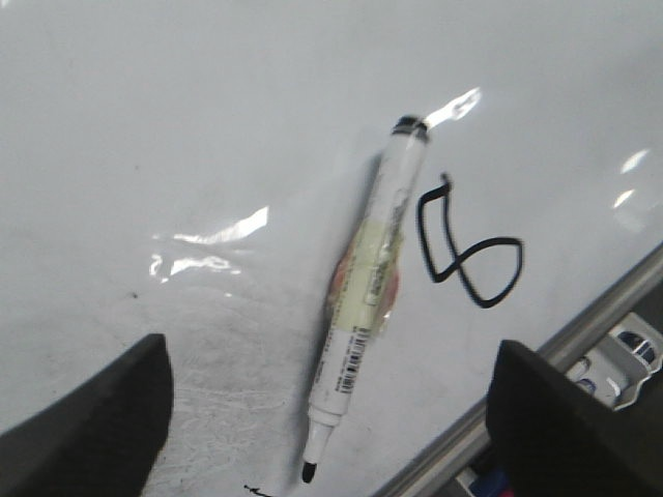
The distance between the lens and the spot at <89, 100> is 160 mm.
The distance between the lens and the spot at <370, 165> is 209 mm.
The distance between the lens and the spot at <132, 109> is 166 mm.
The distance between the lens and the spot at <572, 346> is 267 mm.
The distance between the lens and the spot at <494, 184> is 241 mm.
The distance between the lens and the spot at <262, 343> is 190 mm.
